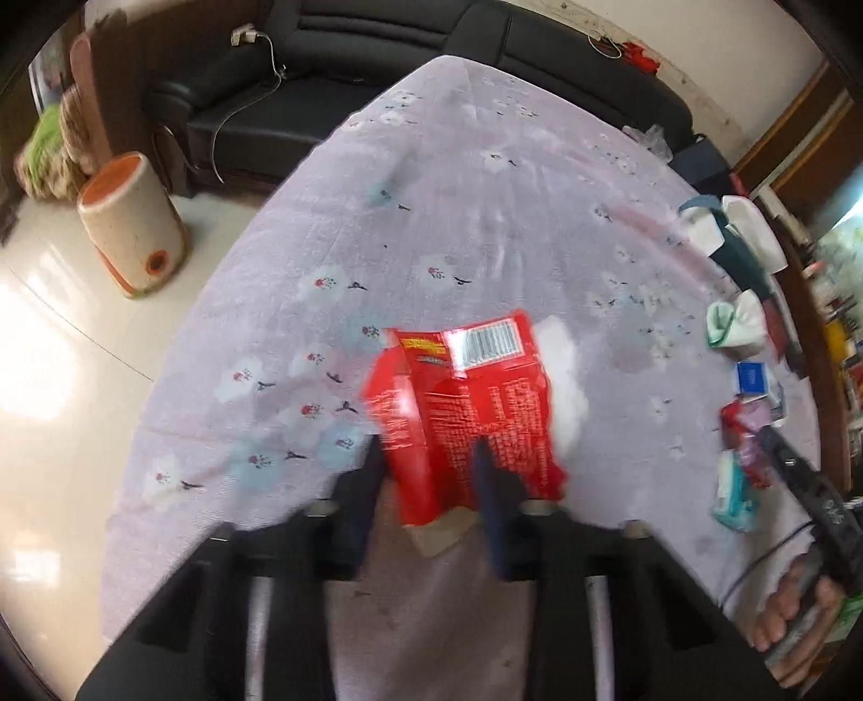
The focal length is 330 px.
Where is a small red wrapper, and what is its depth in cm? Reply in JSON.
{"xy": [438, 390], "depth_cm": 12.1}
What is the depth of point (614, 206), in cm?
25.4
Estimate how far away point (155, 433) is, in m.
0.100
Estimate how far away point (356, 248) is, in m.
0.159
